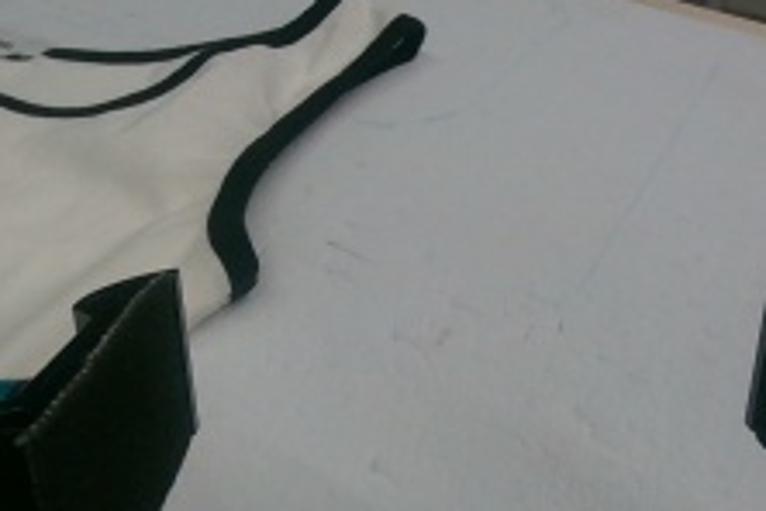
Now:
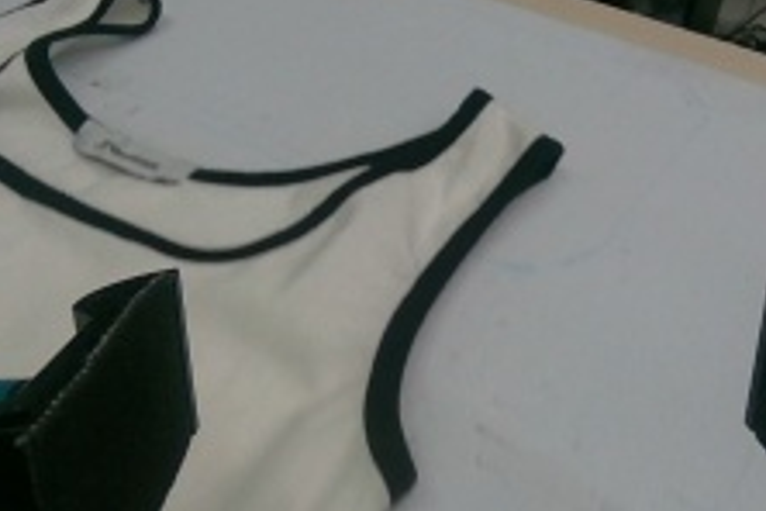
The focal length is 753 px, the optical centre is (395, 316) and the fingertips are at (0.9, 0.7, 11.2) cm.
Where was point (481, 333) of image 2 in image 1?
[335, 168]
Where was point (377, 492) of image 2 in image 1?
[220, 288]
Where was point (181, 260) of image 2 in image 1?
[29, 114]
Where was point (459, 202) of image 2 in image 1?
[321, 73]
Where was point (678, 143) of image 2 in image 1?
[541, 36]
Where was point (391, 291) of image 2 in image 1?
[245, 134]
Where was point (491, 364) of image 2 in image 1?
[344, 192]
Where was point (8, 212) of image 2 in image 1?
out of view
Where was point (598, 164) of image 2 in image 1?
[463, 50]
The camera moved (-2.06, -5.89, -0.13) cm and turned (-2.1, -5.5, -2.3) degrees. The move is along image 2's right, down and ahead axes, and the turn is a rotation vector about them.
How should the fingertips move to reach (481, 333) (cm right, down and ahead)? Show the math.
Match in image 1: (335, 168)
Lens distortion: small
Without the rotation = (335, 168) rotated by (2.1, 5.5, 2.3) degrees = (414, 139)
Shift in y = 139 - 333 = -194 px
Pixels from centre = 139 - 316 = -177 px
Depth = (focal length × move down - pixels from centre × move ahead) / shift = (753 × (-5.89) - (-177) × (-0.13)) / (-194) = (-4435.17 - 23.01) / (-194) = -4458.18 / (-194) = 23.0 cm
Right of the camera = (x - centre x) × depth / focal length = (481 - 395) × 23.0 / 753 = 2.6 cm
Down from the camera = (y - centre y) × depth / focal length = (333 - 316) × 23.0 / 753 = 0.5 cm
Offset = (right, down, depth) - fingertips = (2.6, 0.5, 23.0) - (0.9, 0.7, 11.2) = (1.7, -0.2, 11.8) cm
Would the fingertips close on that exact spot? no
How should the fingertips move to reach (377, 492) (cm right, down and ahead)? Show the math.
Match in image 1: (220, 288)
Lens distortion: small
Without the rotation = (220, 288) rotated by (2.1, 5.5, 2.3) degrees = (296, 256)
Shift in y = 256 - 492 = -236 px
Pixels from centre = 256 - 316 = -60 px
Depth = (focal length × move down - pixels from centre × move ahead) / shift = (753 × (-5.89) - (-60) × (-0.13)) / (-236) = (-4435.17 - 7.8) / (-236) = -4442.97 / (-236) = 18.8 cm
Right of the camera = (x - centre x) × depth / focal length = (377 - 395) × 18.8 / 753 = -0.4 cm
Down from the camera = (y - centre y) × depth / focal length = (492 - 316) × 18.8 / 753 = 4.4 cm
Offset = (right, down, depth) - fingertips = (-0.4, 4.4, 18.8) - (0.9, 0.7, 11.2) = (-1.3, 3.7, 7.6) cm
Would the fingertips close on that exact spot? no
